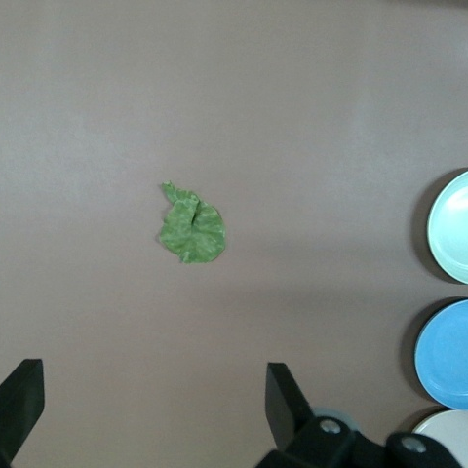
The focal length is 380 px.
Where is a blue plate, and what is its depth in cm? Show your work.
Position in the image: (452, 343)
Endpoints: (451, 304), (451, 408)
Span in the image = 408 − 304 = 104 px
True span ≈ 18.2 cm
Depth = focal length × true span / span in the image = 380 × 18.2 / 104 = 66.5 cm
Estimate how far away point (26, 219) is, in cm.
63.7
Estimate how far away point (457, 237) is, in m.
0.626
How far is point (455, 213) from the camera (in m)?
0.622
